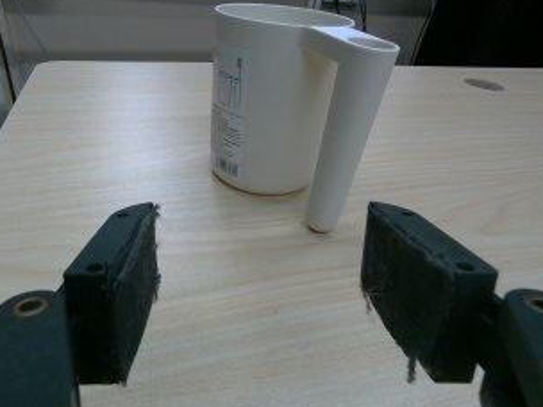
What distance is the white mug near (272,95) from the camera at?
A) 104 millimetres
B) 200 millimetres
B) 200 millimetres
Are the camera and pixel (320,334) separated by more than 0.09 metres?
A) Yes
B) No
A) Yes
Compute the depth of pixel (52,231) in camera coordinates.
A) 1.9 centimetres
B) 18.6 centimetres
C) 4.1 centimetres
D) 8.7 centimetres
B) 18.6 centimetres
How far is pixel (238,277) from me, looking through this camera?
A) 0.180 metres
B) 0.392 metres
A) 0.180 metres
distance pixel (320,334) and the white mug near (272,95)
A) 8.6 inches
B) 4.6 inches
B) 4.6 inches
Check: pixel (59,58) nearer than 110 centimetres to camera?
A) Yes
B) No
B) No
